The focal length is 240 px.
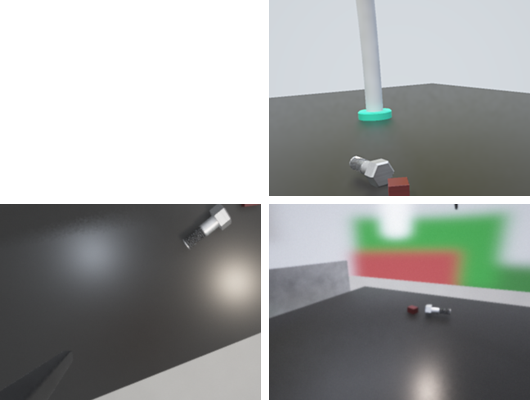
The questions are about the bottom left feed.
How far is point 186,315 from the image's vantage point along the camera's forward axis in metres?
0.44

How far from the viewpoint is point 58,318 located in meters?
0.49

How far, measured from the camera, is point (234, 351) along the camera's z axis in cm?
144.4

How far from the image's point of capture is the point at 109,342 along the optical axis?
48.8cm

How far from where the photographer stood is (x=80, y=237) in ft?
1.40

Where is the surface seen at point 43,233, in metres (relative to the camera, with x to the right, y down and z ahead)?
(-0.139, -0.111, 0.434)

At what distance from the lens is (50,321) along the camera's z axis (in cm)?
49.1

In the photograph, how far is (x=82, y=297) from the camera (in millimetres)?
463

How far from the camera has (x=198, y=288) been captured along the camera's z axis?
0.42 meters

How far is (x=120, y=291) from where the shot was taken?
44.7cm
